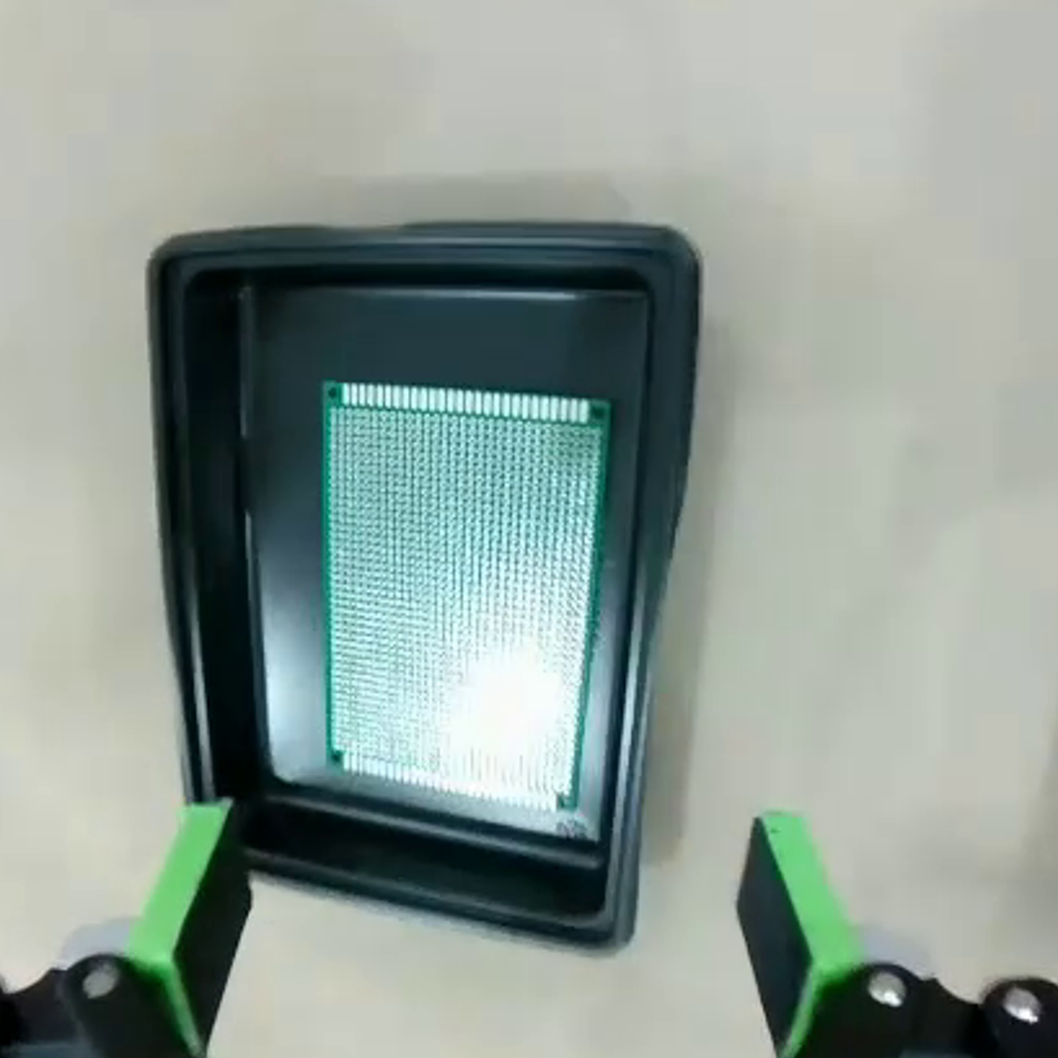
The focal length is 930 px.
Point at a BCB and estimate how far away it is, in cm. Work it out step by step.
Position in the image: (464, 588)
Opposite edges: (323, 603), (595, 614)
Size in pixels = sqrt((595 - 323)**2 + (614 - 603)**2) = 272 px
Actual size ~ 8.0 cm
Depth = focal length * actual size / size in pixels = 930 * 8.0 / 272 = 27.4 cm
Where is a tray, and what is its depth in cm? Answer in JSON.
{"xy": [197, 572], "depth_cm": 25.0}
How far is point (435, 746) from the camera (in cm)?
27.4
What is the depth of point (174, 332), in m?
0.229
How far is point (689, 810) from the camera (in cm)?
25.6
